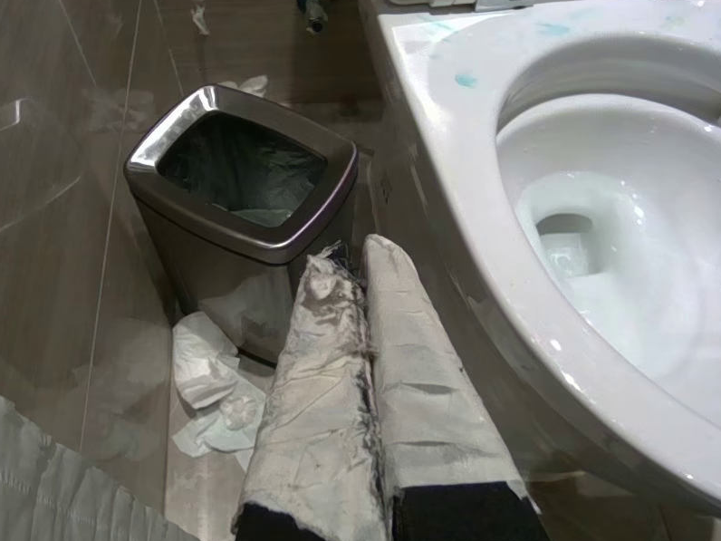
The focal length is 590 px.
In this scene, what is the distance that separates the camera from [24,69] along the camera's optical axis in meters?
0.441

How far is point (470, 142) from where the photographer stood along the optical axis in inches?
19.26

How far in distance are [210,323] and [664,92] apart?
579 millimetres

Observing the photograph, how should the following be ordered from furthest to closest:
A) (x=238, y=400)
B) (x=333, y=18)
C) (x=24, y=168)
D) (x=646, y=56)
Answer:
(x=333, y=18), (x=238, y=400), (x=646, y=56), (x=24, y=168)

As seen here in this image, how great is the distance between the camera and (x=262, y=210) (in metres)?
0.761

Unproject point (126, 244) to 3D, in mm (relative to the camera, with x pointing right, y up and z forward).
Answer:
(-271, 31, 657)

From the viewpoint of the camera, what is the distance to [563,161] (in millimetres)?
607

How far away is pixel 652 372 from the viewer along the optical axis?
539 mm

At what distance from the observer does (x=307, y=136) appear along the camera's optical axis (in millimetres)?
668

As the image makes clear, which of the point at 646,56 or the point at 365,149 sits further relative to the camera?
the point at 365,149

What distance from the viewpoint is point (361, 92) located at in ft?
3.611

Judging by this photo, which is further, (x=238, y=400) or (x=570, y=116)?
(x=238, y=400)

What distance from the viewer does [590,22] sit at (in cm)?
55.1

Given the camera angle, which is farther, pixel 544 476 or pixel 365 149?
pixel 365 149

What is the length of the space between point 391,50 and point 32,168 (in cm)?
32.5

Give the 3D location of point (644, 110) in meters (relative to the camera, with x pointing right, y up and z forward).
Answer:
(0.267, 0.152, 0.593)

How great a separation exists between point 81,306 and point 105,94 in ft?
0.930

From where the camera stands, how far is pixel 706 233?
59.3 centimetres

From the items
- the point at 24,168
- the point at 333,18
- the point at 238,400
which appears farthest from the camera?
the point at 333,18

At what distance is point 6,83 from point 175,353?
1.483ft

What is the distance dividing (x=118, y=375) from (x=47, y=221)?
18.8 centimetres

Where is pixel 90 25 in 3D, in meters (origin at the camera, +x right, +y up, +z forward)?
(-0.293, 0.265, 0.617)

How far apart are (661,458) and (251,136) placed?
0.528 metres
